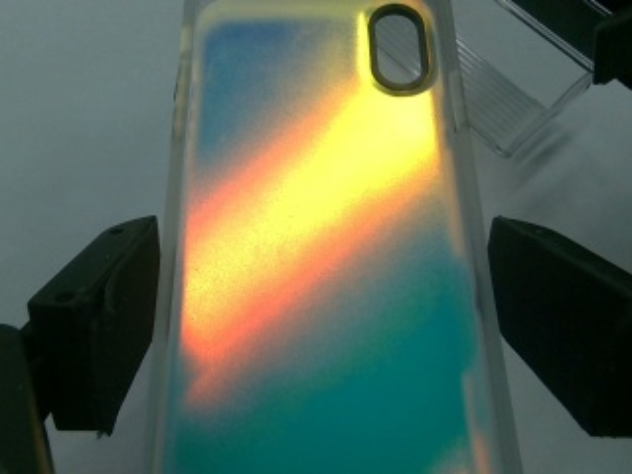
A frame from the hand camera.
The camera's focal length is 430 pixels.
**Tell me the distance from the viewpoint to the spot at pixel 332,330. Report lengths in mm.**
Roughly 79 mm.

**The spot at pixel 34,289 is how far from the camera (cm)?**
14.9 cm, roughly.

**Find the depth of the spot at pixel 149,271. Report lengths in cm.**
8.7 cm.

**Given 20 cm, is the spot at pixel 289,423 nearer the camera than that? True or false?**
true

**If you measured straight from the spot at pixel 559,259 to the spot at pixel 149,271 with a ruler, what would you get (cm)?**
About 8.1 cm apart.

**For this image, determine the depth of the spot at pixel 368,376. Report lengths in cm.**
Its depth is about 7.7 cm.

